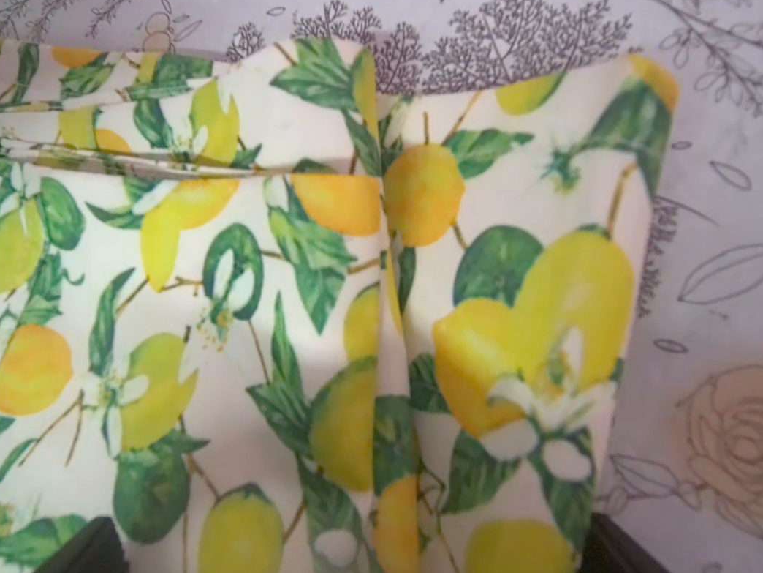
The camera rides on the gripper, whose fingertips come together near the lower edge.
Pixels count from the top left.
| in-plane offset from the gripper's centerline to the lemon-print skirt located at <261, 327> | Left 2 centimeters and up 3 centimeters. |
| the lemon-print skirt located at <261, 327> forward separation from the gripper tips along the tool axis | 3 centimeters. |
